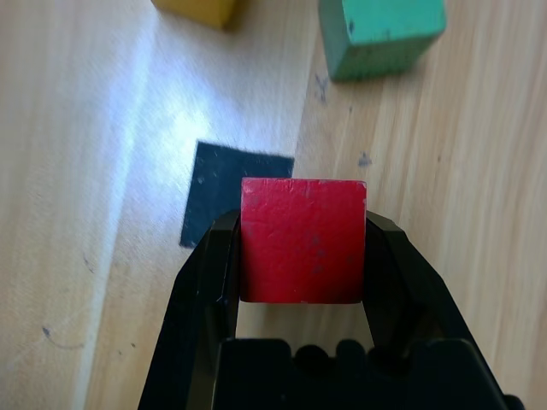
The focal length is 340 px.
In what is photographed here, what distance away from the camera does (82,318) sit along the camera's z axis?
0.17 m

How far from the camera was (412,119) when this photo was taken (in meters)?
0.17

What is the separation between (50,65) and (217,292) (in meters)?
0.16

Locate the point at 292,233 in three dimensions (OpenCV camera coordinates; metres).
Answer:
(0.008, 0.010, 0.113)

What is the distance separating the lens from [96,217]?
16.8 centimetres

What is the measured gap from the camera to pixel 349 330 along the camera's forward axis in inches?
6.53

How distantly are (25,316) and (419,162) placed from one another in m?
0.21

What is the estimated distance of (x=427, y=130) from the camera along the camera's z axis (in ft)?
0.55

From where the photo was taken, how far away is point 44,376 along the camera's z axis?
0.539ft

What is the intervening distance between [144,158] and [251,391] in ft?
0.46

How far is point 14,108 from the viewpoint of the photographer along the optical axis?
0.17 meters

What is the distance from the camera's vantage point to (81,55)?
169 millimetres

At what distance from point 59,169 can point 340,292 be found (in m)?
0.15

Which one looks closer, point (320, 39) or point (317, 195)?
point (317, 195)

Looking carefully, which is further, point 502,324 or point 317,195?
point 502,324

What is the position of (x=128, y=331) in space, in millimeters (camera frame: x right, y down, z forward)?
(-69, 63, 166)

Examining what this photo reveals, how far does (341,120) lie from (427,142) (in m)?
0.04

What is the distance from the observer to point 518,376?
16.3 centimetres

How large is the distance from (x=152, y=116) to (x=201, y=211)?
0.178 ft

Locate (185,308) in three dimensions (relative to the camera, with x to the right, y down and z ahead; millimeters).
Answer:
(-20, 24, 79)
